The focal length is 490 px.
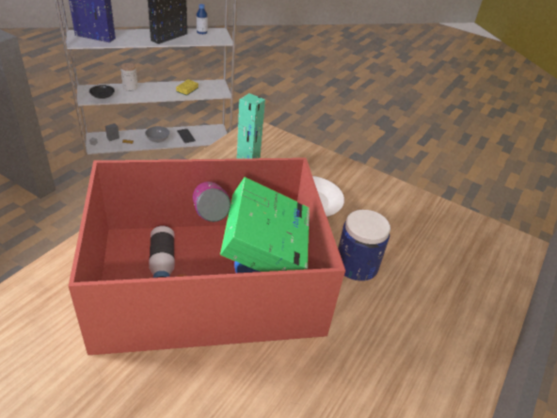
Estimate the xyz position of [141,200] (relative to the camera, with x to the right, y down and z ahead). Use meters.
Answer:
(-0.270, -0.016, 0.975)

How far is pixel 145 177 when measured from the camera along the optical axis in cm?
94.0

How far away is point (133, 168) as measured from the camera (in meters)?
0.921

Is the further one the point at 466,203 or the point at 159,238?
the point at 466,203

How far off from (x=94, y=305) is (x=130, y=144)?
7.342ft

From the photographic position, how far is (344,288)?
37.49 inches

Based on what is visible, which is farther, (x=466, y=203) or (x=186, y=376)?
(x=466, y=203)

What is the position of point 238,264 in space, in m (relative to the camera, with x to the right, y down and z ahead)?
(-0.068, 0.093, 0.833)

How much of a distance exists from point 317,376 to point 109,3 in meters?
2.145

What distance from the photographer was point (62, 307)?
85.8 centimetres

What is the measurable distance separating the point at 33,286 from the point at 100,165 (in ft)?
0.815

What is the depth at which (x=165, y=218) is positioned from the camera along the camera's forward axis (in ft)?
3.327

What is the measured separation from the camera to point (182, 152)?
2.813 metres

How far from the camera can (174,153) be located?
110.18 inches

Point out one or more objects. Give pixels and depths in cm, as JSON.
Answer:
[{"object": "bottle", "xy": [162, 252], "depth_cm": 91.1}, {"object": "box", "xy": [250, 126], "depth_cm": 110.4}, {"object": "jar", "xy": [211, 201], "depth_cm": 82.0}]

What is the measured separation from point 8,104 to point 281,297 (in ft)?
6.042

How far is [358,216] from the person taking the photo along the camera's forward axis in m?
0.938
